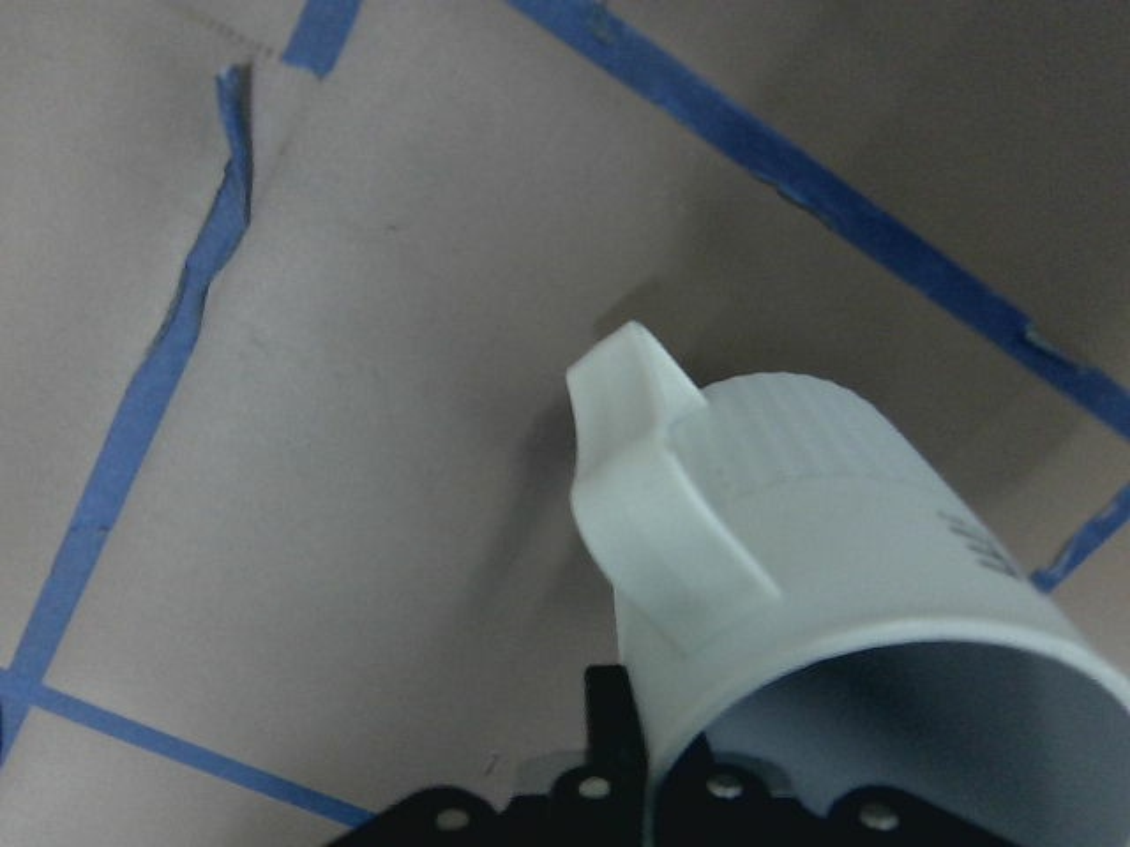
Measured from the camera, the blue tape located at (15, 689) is 9.7 inches away.
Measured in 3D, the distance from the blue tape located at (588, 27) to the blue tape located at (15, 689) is 9.7 inches.
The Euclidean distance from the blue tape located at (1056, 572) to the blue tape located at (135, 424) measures 10.2 inches.
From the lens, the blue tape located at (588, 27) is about 6.7 inches away.
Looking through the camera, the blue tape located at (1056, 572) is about 9.5 inches away.
